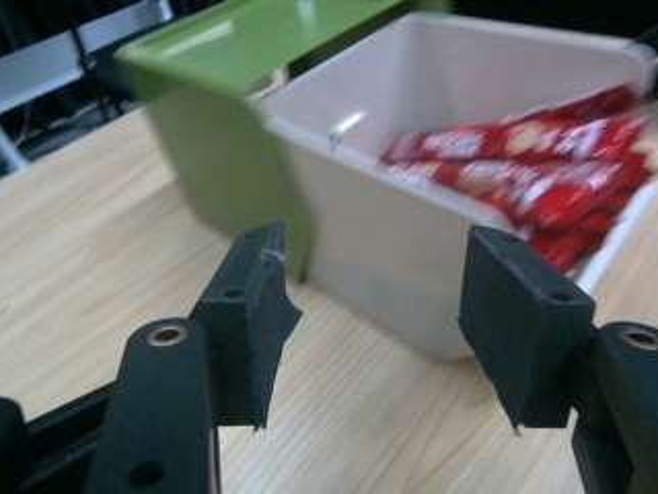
(1) Estimate the distance between the camera and the white box at (393, 225). Answer in cm. Digits only.
Solution: 17.4
(2) Tell me how far into the scene the spot at (288, 398) sits, measured from the camera. Answer in cm. Digits only.
Solution: 23.0
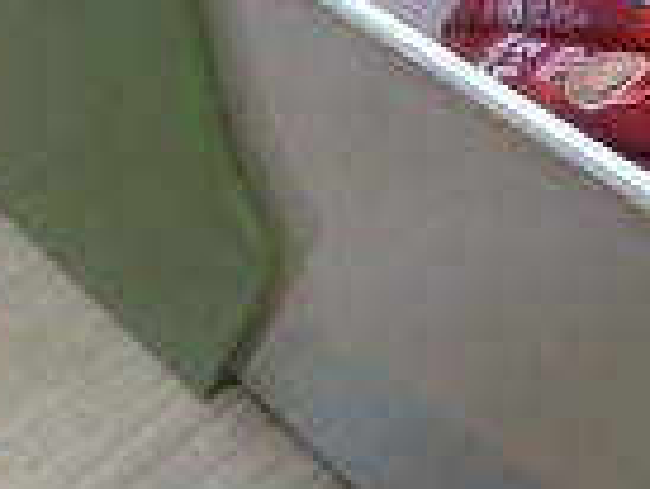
(3) Estimate the distance between the camera and the drawer at (562, 377). Answer in cm. Digits only.
Solution: 10.2
(4) Tell me how far into the scene the spot at (571, 348) sits, measured from the camera. Answer in cm. Digits only.
Solution: 9.8
